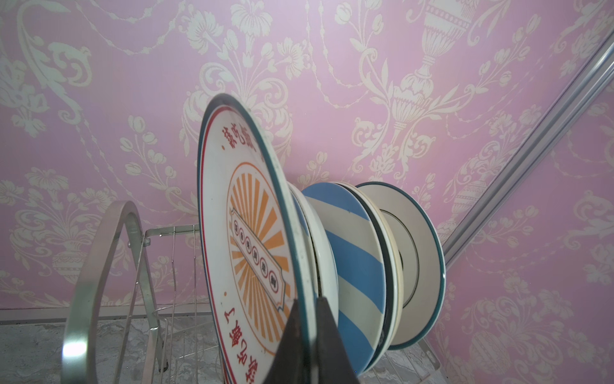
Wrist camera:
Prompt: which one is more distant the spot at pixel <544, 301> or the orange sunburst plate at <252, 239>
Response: spot at pixel <544, 301>

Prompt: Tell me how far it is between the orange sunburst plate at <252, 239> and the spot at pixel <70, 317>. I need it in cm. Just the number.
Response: 11.5

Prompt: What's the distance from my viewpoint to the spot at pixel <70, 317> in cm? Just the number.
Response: 13.3

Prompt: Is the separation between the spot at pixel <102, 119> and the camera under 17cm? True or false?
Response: false

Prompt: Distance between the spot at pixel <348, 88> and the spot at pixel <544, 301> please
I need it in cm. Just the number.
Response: 56.7

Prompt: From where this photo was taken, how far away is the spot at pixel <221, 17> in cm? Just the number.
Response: 27.6

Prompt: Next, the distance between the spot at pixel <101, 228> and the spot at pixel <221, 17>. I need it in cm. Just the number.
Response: 26.3

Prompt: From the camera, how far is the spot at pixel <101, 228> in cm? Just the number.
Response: 17.7

